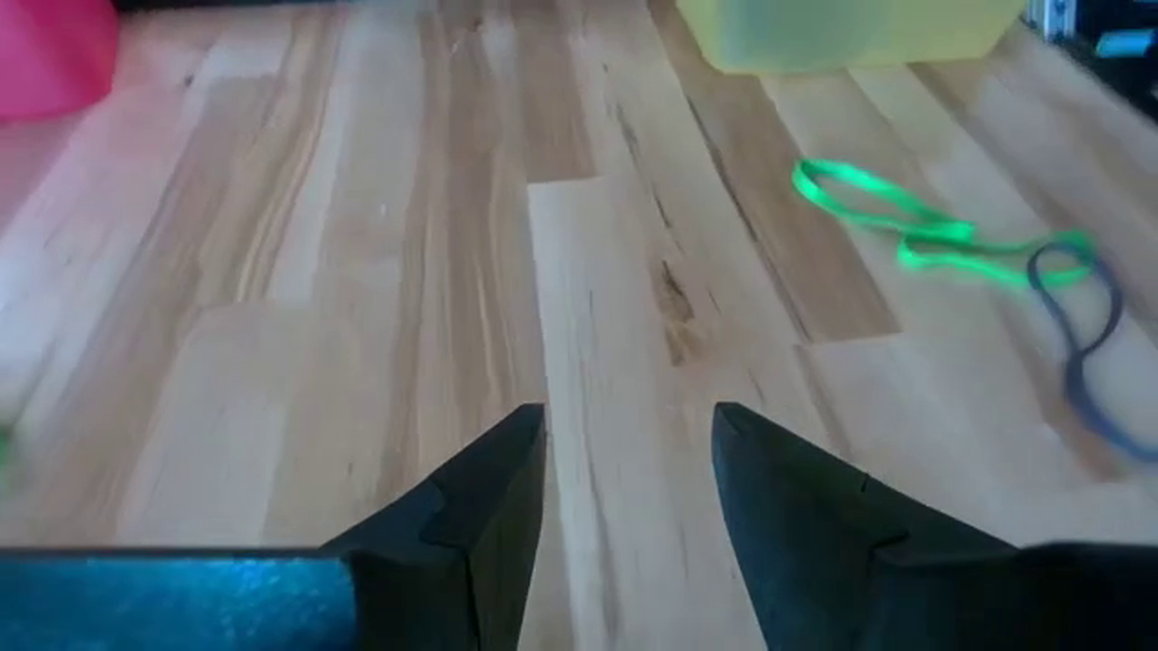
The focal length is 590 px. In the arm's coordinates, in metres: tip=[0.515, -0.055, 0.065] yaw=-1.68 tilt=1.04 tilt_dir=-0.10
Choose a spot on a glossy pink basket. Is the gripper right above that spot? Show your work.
Glossy pink basket: at (58, 33)
Going straight down, the gripper lands at: (625, 562)
Error right in the image ≈ -0.262 m
Error up in the image ≈ 0.234 m
Image right, in the arm's axes = (cos(yaw), sin(yaw)) = (cos(-1.68), sin(-1.68)) = (-0.109, -0.994)
Image up, in the arm's axes = (-sin(yaw), cos(yaw)) = (0.994, -0.109)
Move = error right × image right + error up × image up = -0.262 × (-0.109, -0.994) + 0.234 × (0.994, -0.109) = (0.261, 0.235) m
New position = tip + move = (0.515, -0.055) + (0.261, 0.235) = (0.776, 0.180) m
Length of the move = √(0.261² + 0.235²) = 0.351 m
Lined up (within 0.02 m)? 0.351 ≥ 0.02, so no
